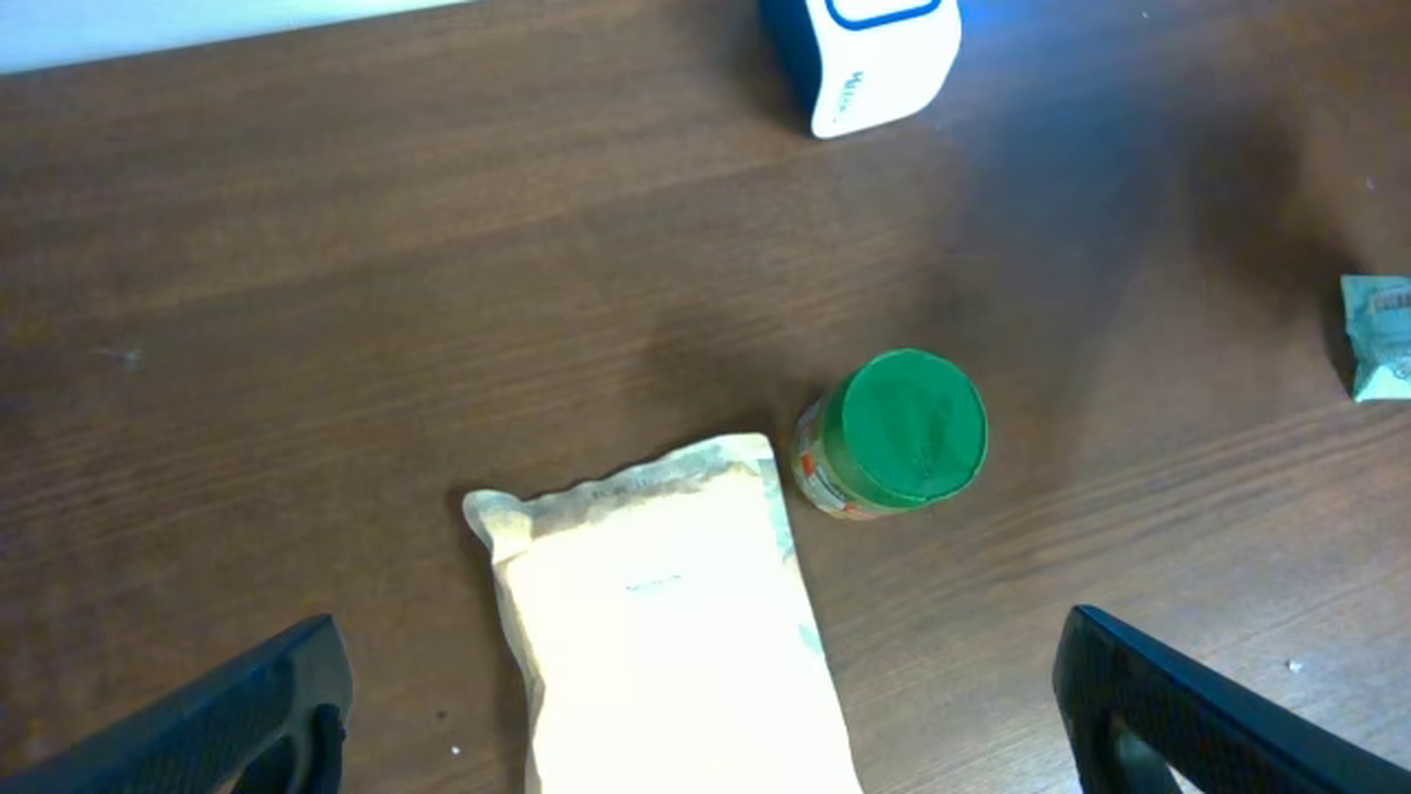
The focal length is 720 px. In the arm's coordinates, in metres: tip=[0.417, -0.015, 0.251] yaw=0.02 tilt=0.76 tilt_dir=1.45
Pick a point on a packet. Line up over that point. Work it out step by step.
Packet: pixel (653, 598)
Where the gripper would land: (632, 625)
Error right in the image: about 0.009 m
Error up in the image: about 0.012 m
Image right, in the arm's axes = (cos(yaw), sin(yaw)) = (cos(0.02), sin(0.02)) = (1.000, 0.020)
Image up, in the arm's axes = (-sin(yaw), cos(yaw)) = (-0.020, 1.000)
Move = error right * image right + error up * image up = 0.009 * (1.000, 0.020) + 0.012 * (-0.020, 1.000) = (0.009, 0.012) m
Goal = tip + move = (0.417, -0.015) + (0.009, 0.012) = (0.426, -0.003) m
Length of the move = sqrt(0.009^2 + 0.012^2) = 0.015 m
Lined up to begin with (within 0.02 m)? 0.015 < 0.02, so yes
